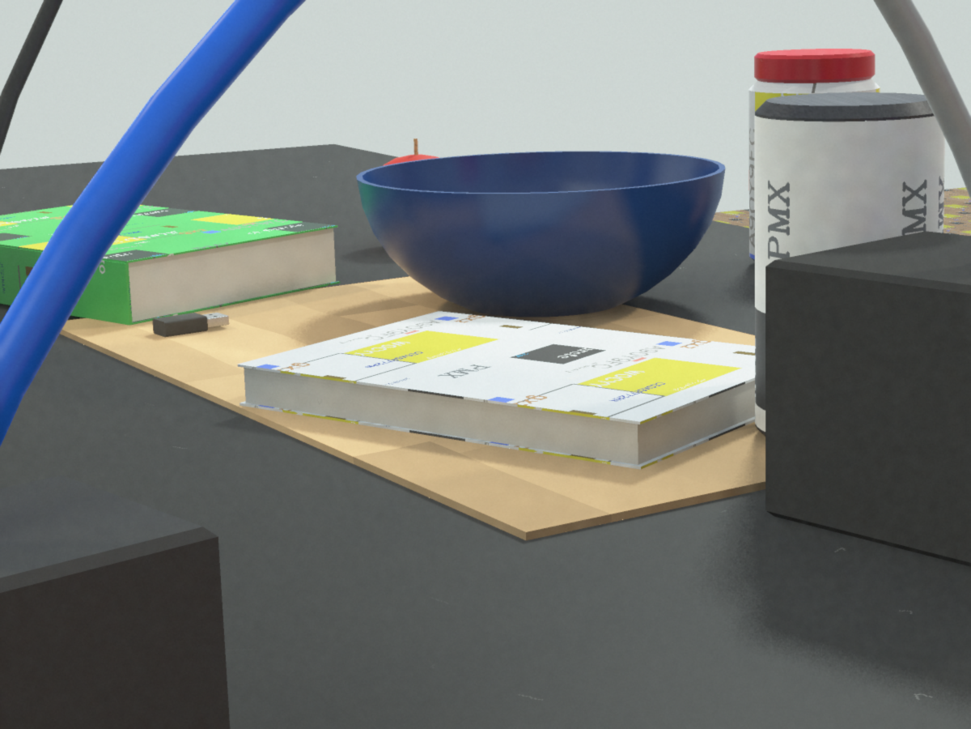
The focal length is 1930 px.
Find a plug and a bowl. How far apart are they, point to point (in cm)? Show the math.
Plug: pixel (188, 323), depth ≈ 93.4 cm
Bowl: pixel (542, 230), depth ≈ 89.3 cm
Gap across the image ≈ 17.5 cm
Depth gap = 93.4 - 89.3 = 4.1 cm
Straight-line distance = sqrt(gap across the image^2 + depth gap^2) = sqrt(17.5^2 + 4.1^2) = 18.0 cm
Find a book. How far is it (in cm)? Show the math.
Position in the image: (519, 385)
Edges: (256, 359), (754, 414)
Size in pixels = sqrt((754 - 256)^2 + (414 - 359)^2) = 501 px
Physical size ≈ 20.4 cm
Distance = focal length * physical size / size in pixels = 1930 * 20.4 / 501 = 78.6 cm
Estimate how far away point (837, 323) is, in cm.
58.4
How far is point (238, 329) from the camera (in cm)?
94.4
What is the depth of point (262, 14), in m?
0.393
